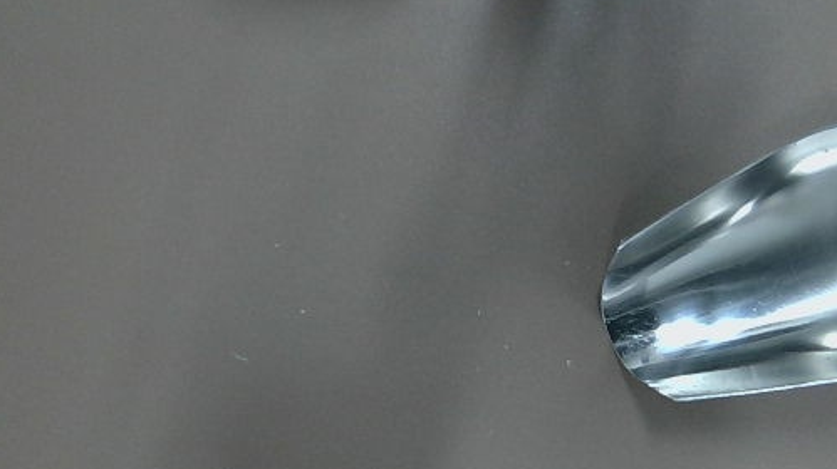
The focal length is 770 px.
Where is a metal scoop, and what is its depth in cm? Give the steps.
Position in the image: (800, 265)
Edge pixels: (796, 140), (836, 382)
Size in the image = sqrt((836 - 796)^2 + (382 - 140)^2) = 245 px
Physical size: about 9.7 cm
Depth = focal length * physical size / size in the image = 770 * 9.7 / 245 = 30.5 cm
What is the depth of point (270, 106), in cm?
33.8
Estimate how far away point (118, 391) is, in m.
0.327
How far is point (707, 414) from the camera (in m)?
0.333
